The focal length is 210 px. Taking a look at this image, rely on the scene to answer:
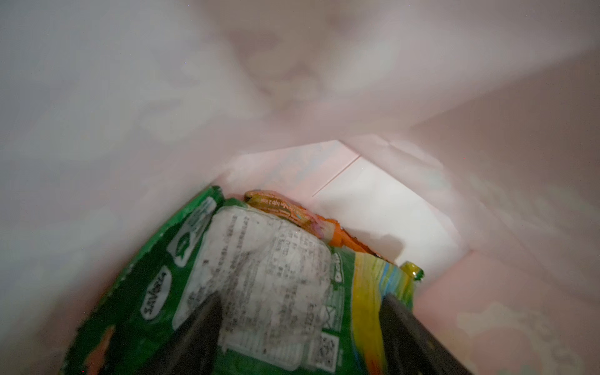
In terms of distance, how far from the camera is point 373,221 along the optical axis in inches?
7.53

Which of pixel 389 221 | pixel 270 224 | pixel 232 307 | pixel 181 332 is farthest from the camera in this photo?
pixel 389 221

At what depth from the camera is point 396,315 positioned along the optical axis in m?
0.079

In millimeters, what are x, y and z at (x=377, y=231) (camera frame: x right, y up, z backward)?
(70, -41, -189)

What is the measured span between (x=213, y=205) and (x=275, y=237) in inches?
1.63

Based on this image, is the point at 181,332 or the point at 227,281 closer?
the point at 181,332

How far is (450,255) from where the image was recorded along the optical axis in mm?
184

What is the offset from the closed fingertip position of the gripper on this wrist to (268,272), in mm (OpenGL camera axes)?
(-14, 10, -8)

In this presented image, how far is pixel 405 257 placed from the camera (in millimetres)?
183

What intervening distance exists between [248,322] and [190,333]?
0.095ft

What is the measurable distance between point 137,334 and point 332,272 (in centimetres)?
9.1

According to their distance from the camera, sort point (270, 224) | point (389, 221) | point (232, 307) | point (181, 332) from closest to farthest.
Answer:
point (181, 332) < point (232, 307) < point (270, 224) < point (389, 221)

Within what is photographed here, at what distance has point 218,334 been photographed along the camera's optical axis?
0.300ft

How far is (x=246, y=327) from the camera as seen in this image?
0.304 feet

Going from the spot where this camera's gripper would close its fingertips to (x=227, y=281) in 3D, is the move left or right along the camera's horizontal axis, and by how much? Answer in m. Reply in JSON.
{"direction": "left", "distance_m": 0.033}

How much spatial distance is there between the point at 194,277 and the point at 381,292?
3.71 inches

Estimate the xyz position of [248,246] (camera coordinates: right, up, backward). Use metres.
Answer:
(-0.026, -0.031, -0.108)

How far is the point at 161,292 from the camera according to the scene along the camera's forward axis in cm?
9.8

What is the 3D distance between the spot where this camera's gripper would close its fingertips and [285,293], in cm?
0.9

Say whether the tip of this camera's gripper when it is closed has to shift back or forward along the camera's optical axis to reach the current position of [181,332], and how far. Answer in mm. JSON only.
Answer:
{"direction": "back", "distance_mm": 24}

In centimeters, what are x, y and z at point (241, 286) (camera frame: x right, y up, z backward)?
(-2.7, -4.5, -9.8)

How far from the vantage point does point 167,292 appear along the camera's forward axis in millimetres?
98

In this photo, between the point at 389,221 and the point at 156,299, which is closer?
the point at 156,299

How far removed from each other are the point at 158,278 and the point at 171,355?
4.9 centimetres

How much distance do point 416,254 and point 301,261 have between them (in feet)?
0.417

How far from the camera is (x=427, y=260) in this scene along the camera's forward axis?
18.3 centimetres
